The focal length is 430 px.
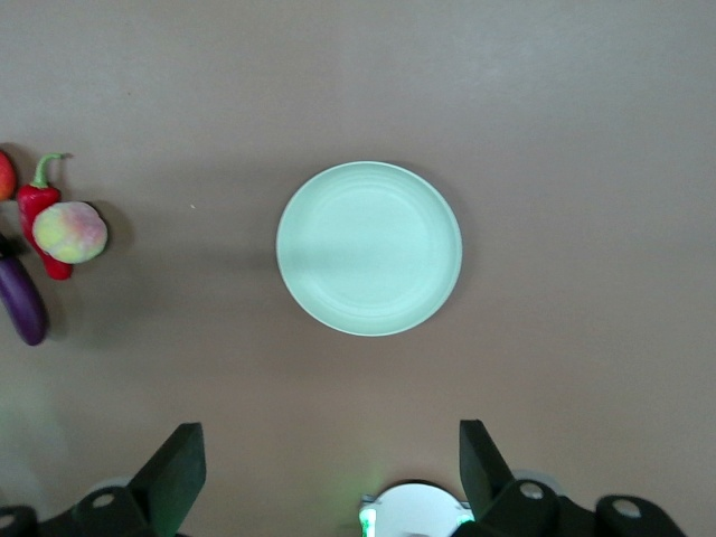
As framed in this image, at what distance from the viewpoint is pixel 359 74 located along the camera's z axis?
48.4cm

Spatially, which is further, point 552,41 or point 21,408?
point 21,408

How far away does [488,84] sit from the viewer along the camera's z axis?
47.2 centimetres

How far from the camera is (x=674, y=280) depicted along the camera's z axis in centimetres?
52.3

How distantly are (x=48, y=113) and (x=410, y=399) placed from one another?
61.5cm

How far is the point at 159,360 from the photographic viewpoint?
66.4cm

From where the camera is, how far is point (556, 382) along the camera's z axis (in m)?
0.594

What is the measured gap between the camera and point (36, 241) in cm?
58.1

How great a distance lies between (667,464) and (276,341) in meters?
0.592

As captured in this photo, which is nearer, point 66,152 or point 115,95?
point 115,95

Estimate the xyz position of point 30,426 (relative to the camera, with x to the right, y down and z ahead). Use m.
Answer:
(-0.578, 0.274, 0.751)

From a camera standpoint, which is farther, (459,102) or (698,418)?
(698,418)

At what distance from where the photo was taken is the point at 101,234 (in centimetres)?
56.0

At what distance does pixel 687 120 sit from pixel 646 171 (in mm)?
62

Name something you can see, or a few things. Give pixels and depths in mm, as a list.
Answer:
- pale peach (71, 231): 527 mm
- green plate (370, 250): 548 mm

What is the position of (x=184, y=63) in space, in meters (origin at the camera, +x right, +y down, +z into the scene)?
(-0.207, -0.242, 0.502)

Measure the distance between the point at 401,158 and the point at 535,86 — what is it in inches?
6.43

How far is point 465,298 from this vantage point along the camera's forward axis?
56.6cm
